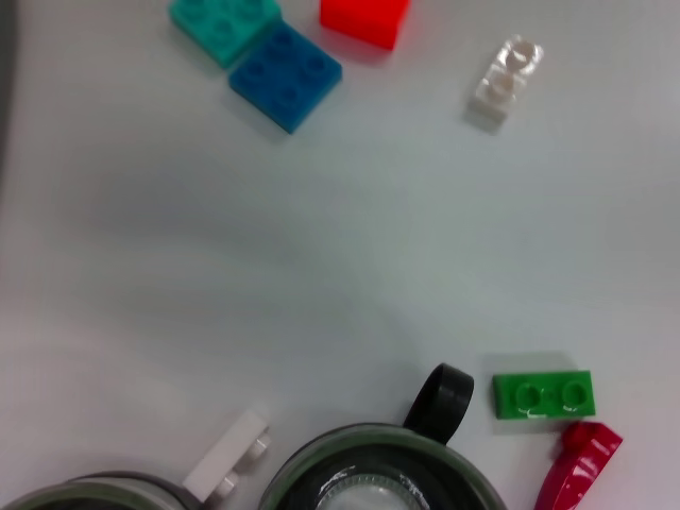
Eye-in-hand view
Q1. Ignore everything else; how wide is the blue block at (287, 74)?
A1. Around 32mm, I'd say.

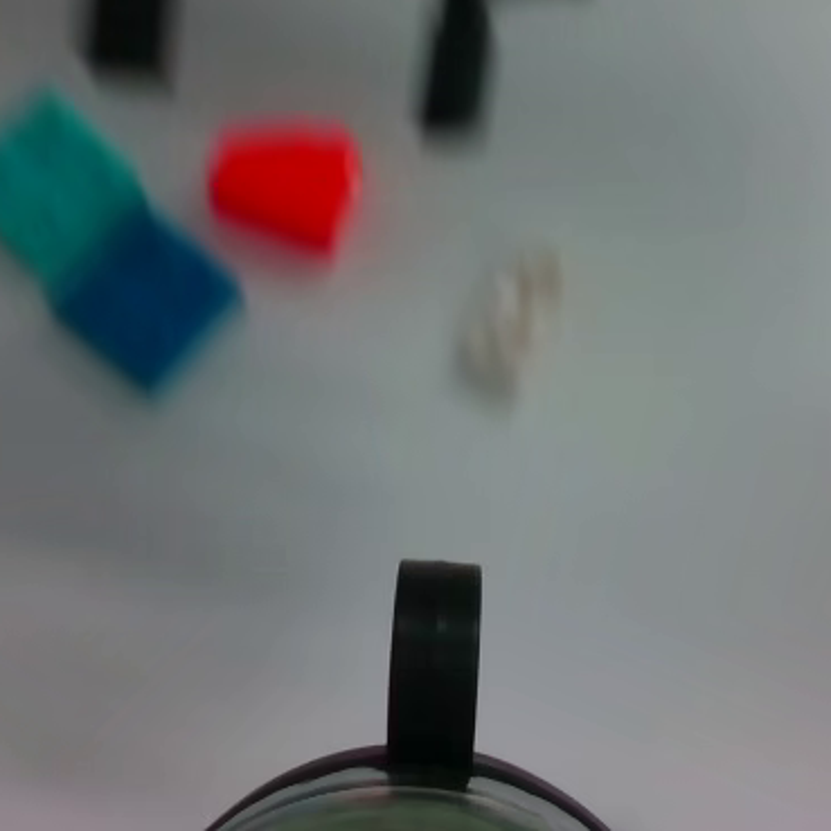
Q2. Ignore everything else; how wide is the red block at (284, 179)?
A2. Around 36mm, I'd say.

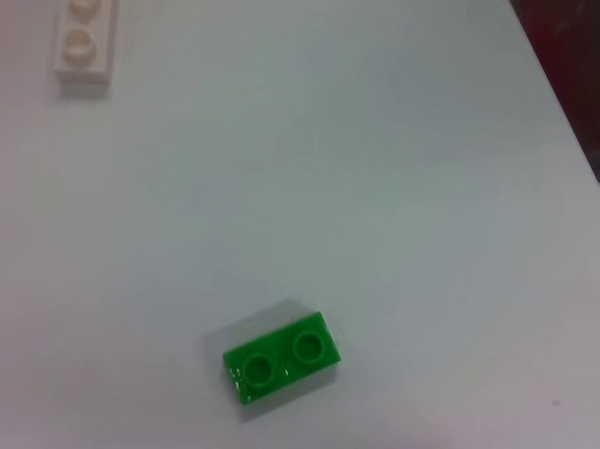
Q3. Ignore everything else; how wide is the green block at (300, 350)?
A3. Around 15mm, I'd say.

